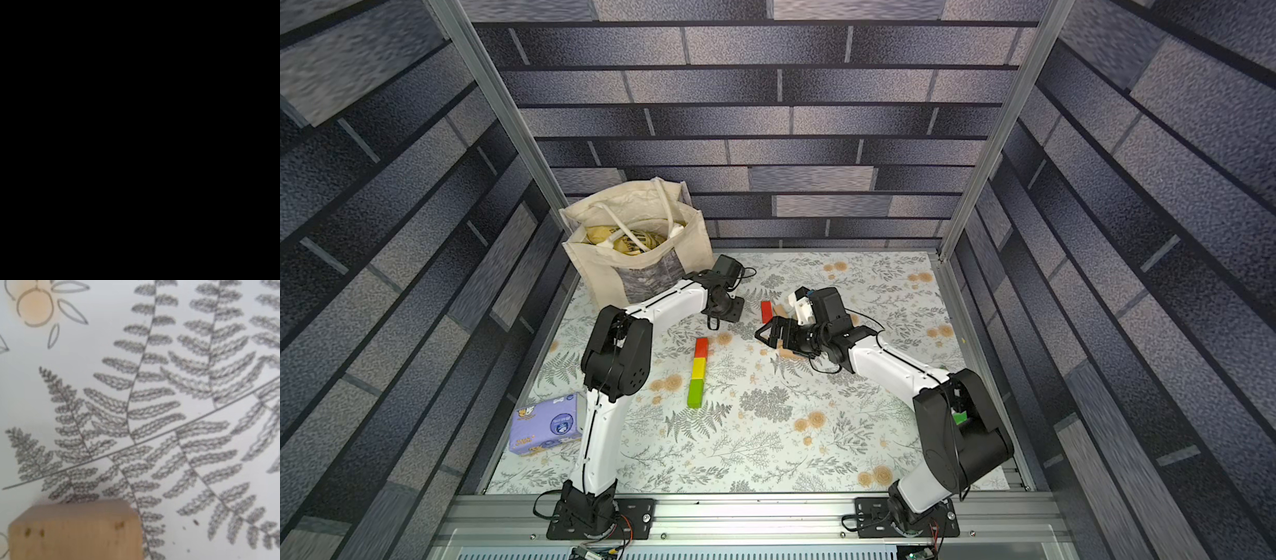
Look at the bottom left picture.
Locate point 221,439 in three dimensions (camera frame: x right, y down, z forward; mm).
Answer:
(23, 6, 112)

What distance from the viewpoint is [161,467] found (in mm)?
109

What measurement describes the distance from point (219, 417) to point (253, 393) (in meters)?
0.011

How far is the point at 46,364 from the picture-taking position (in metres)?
0.107

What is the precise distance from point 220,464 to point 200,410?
0.63 inches

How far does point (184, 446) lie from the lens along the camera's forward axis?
0.110 m

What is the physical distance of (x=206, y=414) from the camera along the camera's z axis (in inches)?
4.40

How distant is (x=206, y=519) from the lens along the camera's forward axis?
11.0 centimetres

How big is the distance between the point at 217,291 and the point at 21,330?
5.8cm

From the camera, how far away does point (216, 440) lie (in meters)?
0.112

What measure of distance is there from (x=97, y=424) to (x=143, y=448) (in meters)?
0.015

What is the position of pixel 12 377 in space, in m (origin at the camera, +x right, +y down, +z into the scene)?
(-0.038, -0.011, 0.106)

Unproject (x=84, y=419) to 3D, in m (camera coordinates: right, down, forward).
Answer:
(-0.017, 0.000, 0.107)

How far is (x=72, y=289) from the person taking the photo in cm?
11.0

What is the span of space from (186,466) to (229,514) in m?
0.018

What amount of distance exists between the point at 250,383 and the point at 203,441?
0.020 metres

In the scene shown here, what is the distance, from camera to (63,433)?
0.106 metres

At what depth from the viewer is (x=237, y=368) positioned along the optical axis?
11.4 cm
